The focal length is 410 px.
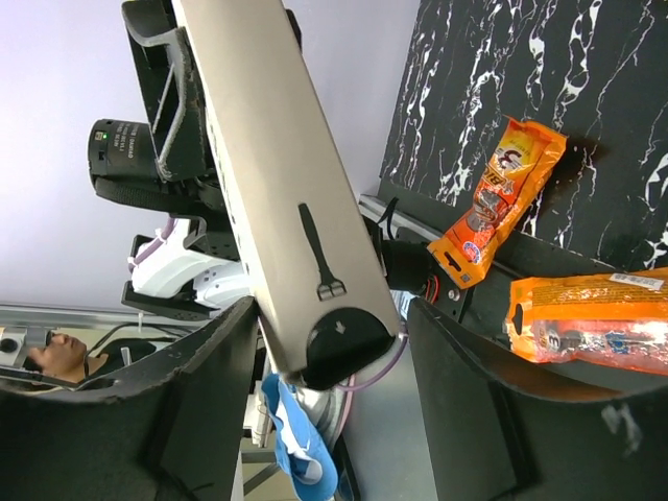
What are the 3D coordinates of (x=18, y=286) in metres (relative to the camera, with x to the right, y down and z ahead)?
(-0.551, 0.054, 0.696)

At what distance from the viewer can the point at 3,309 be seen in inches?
26.60

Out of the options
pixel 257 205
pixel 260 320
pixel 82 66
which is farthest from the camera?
pixel 82 66

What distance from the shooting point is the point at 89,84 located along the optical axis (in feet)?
2.067

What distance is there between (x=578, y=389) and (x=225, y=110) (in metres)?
0.108

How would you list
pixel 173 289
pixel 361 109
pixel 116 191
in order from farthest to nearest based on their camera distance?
pixel 361 109 > pixel 173 289 > pixel 116 191

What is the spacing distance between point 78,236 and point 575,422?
803 mm

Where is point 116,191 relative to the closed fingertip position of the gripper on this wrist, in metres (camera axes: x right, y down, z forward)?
(-0.157, -0.065, 0.141)

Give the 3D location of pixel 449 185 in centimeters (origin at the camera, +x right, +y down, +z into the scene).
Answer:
(14.0, -8.8, 51.4)

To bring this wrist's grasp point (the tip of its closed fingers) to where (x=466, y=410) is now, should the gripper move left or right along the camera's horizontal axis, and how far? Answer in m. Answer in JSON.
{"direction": "right", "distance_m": 0.028}

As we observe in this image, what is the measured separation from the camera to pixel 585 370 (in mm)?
304

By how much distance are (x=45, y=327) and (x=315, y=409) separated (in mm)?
493

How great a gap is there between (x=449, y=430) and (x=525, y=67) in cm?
42.2

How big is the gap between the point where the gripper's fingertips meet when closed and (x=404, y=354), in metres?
0.438

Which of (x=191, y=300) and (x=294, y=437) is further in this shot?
(x=294, y=437)

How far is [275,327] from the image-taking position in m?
0.107

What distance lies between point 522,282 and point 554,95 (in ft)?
0.565

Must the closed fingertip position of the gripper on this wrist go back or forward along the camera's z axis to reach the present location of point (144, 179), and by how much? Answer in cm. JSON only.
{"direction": "forward", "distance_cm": 13.8}

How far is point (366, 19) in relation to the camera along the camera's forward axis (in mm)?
694

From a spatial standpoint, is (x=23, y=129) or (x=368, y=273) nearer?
(x=368, y=273)

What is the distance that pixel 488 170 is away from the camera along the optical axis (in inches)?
14.95

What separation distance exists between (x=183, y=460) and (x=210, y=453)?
0.054 feet

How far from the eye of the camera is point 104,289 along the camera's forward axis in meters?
0.733

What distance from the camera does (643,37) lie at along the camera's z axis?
11.65 inches

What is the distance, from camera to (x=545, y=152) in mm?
339

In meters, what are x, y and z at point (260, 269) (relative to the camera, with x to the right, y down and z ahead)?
(-0.021, 0.004, 0.111)

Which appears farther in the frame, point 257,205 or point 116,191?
point 116,191
